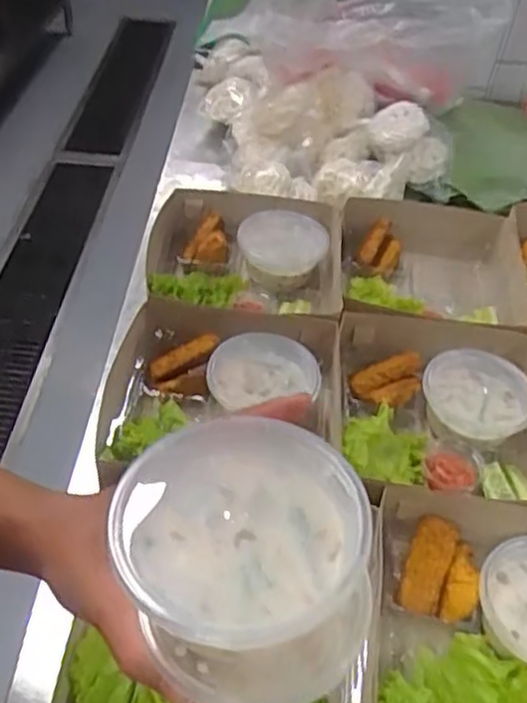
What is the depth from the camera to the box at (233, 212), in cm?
80.8
